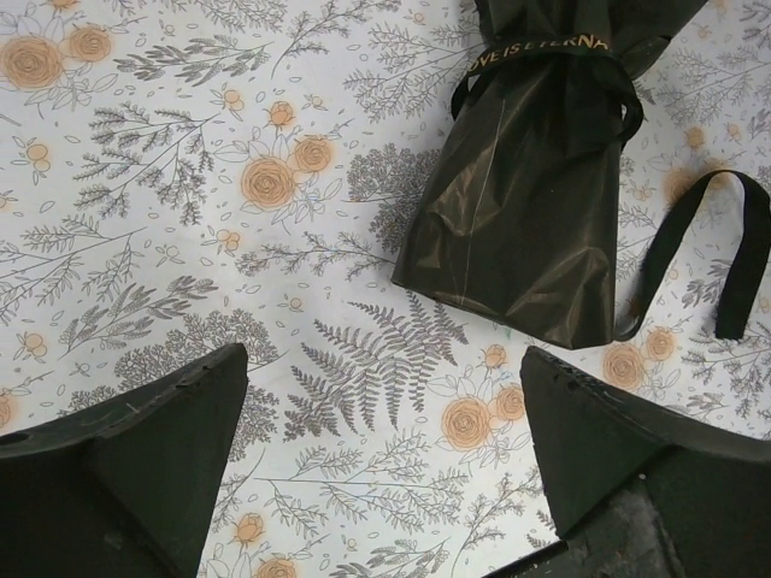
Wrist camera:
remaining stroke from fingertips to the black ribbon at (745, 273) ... 208 mm.
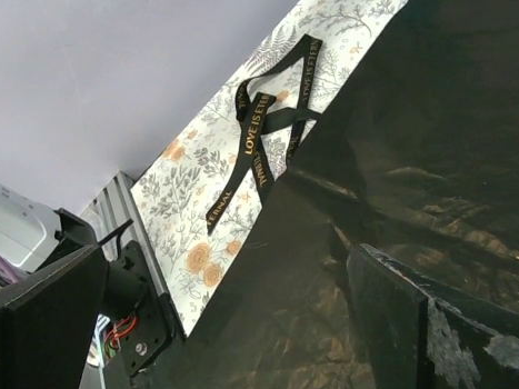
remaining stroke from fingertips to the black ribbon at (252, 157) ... 316 mm.
